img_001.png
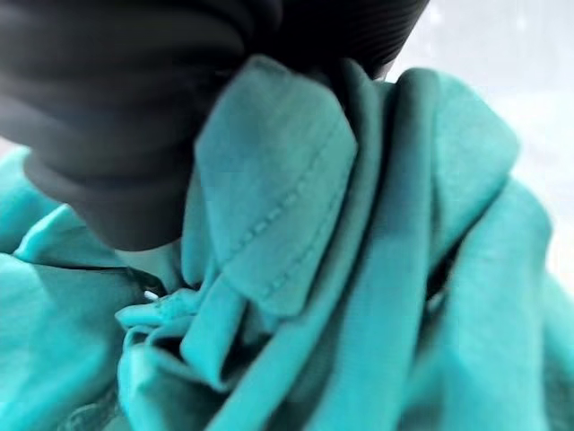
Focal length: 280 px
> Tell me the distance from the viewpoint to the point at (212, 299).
6.7 cm
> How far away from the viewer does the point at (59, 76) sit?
4.8 cm
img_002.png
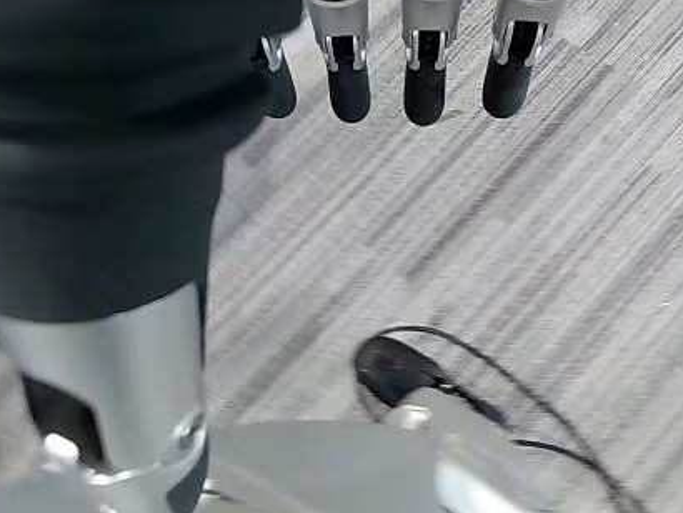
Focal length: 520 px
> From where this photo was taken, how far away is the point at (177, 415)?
8.1 cm
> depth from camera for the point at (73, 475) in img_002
8.2 cm
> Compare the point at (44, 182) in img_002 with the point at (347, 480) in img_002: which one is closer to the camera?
the point at (44, 182) in img_002
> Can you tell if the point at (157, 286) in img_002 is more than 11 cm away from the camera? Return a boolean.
false
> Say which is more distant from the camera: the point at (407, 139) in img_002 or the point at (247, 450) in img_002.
the point at (407, 139) in img_002
